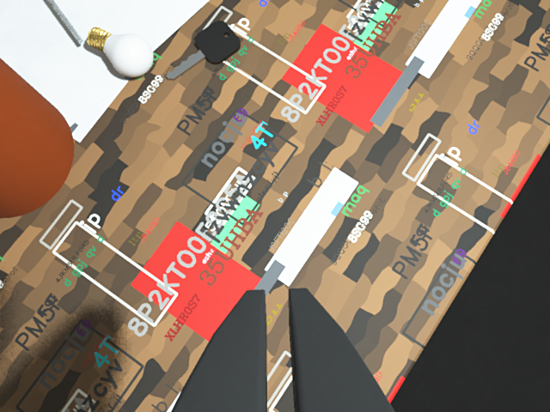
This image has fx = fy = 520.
Question: What is the depth value of the bulb located at (123,51)?
Answer: about 13.2 inches

Question: How far apart, point to point, are the surface at (516,378) and the key located at (210,48)?
Answer: about 42.1 inches

Question: How far off is the surface at (487,248) from the bulb located at (123,51)?
Answer: about 41.3 inches

